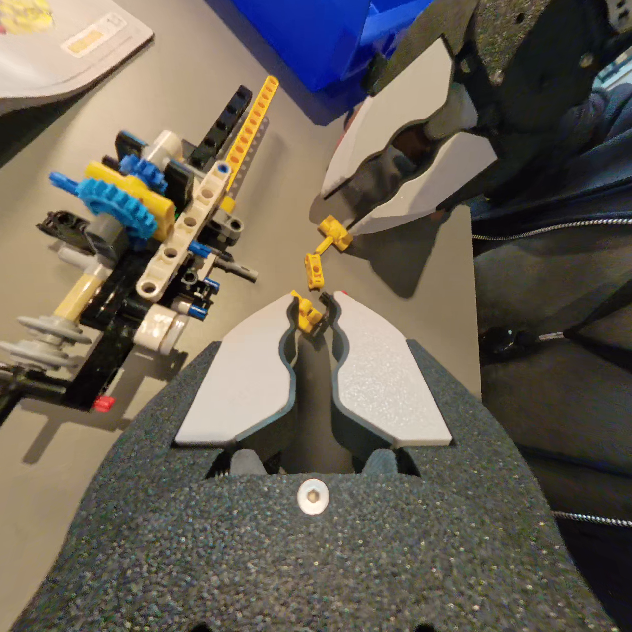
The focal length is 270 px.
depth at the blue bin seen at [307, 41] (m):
0.193
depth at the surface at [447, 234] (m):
0.255
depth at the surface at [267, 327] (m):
0.101
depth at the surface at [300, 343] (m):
0.160
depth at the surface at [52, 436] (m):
0.103
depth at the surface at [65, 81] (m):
0.132
